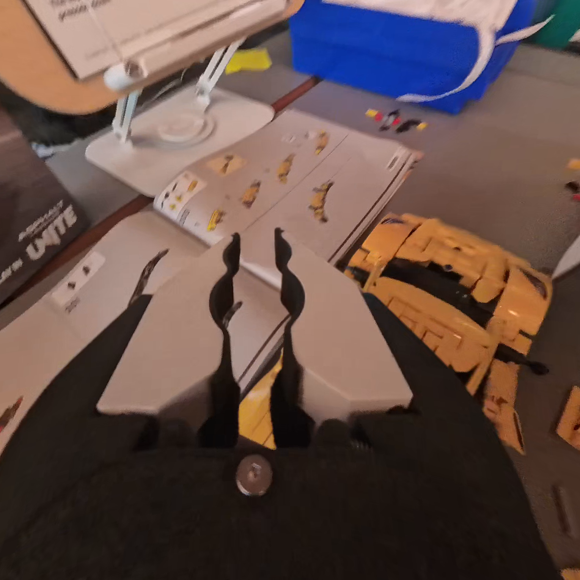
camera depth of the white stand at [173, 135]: 36.4 cm
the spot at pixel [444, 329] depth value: 18.4 cm
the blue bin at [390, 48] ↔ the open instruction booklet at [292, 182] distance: 23.8 cm
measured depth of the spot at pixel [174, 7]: 22.0 cm
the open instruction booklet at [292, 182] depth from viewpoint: 33.3 cm
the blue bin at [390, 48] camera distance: 38.2 cm
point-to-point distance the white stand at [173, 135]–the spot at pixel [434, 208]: 32.2 cm
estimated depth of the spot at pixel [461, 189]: 34.1 cm
